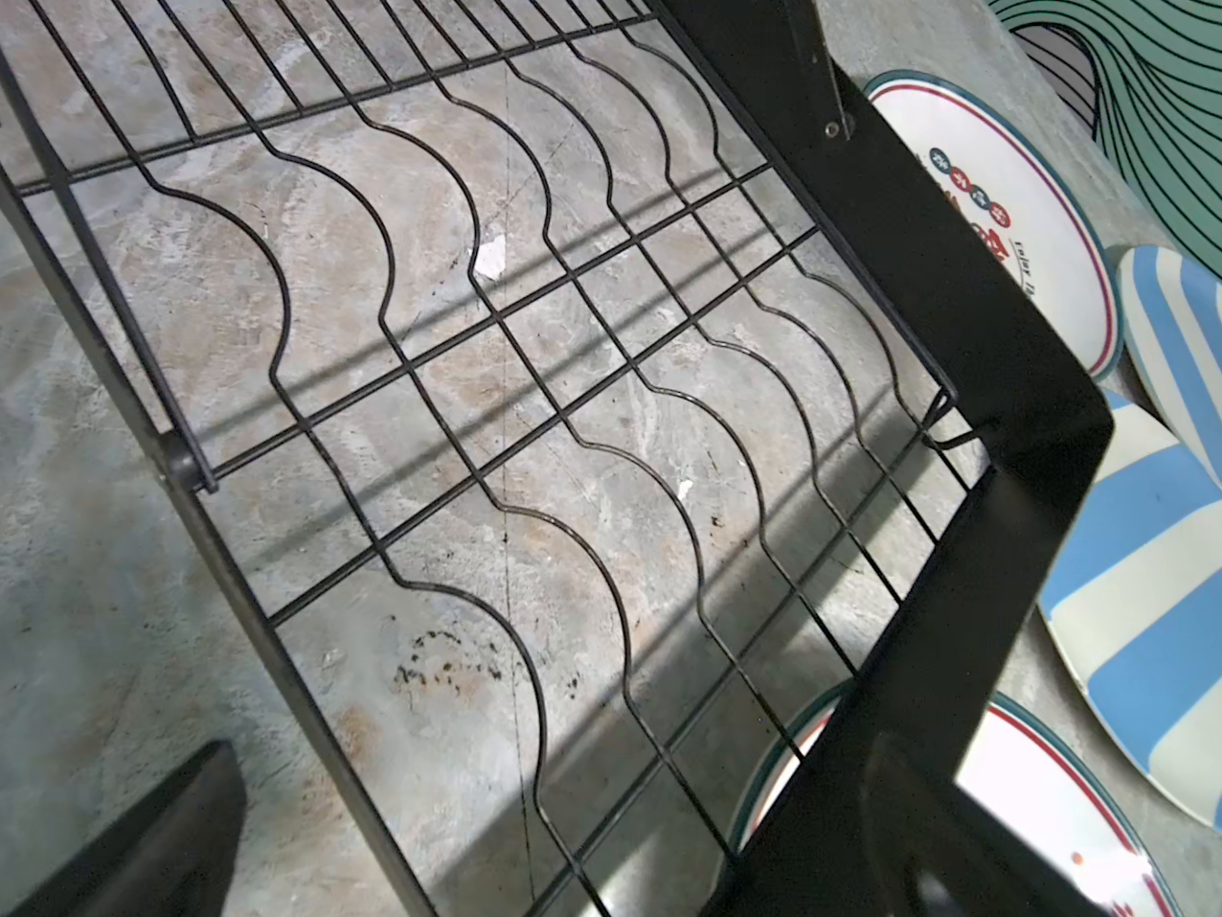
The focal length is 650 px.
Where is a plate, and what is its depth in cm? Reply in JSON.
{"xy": [979, 157], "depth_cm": 42.3}
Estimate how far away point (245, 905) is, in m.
0.150
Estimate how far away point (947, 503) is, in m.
0.284
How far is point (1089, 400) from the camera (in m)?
0.256
